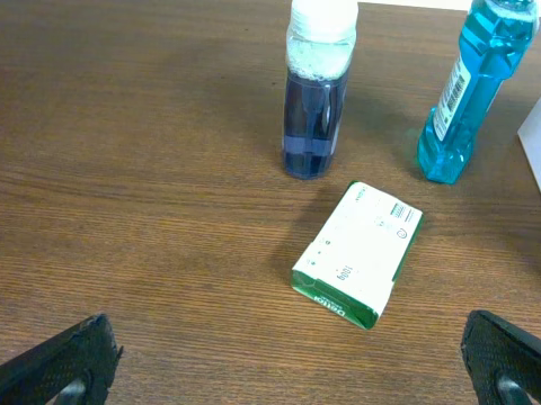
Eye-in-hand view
(1) Find a teal bottle. Give the pixel, then the depth in meters. Don't guess: give unknown if it isn't shown.
Solution: [468, 91], 0.227 meters
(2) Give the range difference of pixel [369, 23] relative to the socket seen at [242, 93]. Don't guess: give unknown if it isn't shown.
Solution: unknown
(3) Point to the green-and-white soap box. Don't guess: give unknown if it isn't shown.
Solution: [358, 253]
(4) Give the depth of pixel [529, 267] relative to the camera.
Solution: Approx. 0.241 meters.
(5) Compute the norm of the vector from pixel [283, 294] to pixel [163, 198].
Solution: Approx. 0.121 meters.
